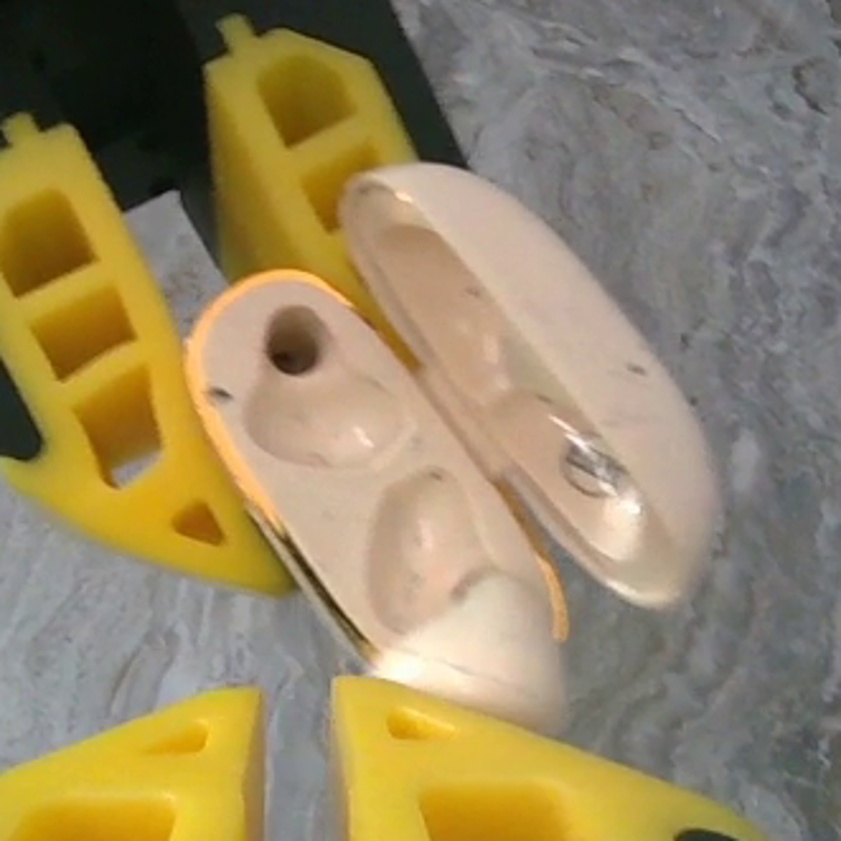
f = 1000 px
> The lid near (x=542, y=372) is on the left or the right of the end effector?
right
> How far off is the lid near (x=542, y=372) from whoever took this picture, in m? Leave out the unit.
0.09
